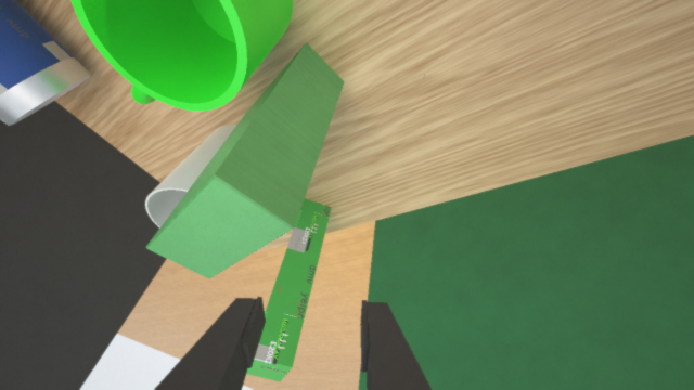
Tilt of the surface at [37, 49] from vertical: 1°
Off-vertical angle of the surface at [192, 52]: 1°
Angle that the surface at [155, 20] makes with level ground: 88°
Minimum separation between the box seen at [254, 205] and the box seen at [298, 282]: 7.7 cm
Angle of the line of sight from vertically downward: 46°
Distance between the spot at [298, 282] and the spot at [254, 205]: 16.1 cm
